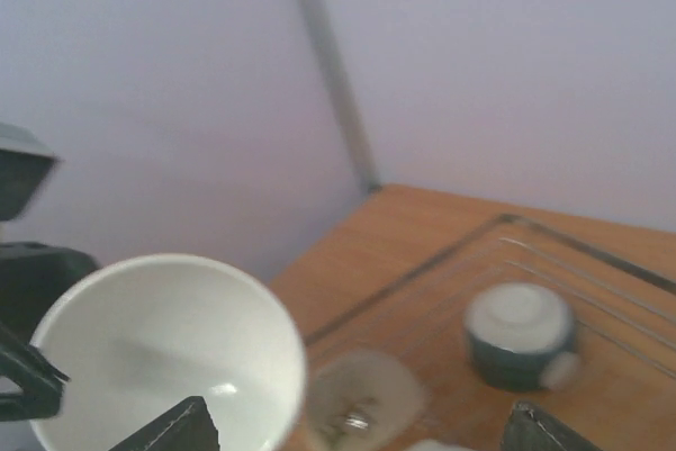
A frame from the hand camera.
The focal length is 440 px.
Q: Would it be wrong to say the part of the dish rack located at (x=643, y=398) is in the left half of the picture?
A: Yes
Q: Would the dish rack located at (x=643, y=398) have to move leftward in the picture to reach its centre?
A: Yes
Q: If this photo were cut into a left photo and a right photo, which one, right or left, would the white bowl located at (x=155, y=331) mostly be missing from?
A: Right
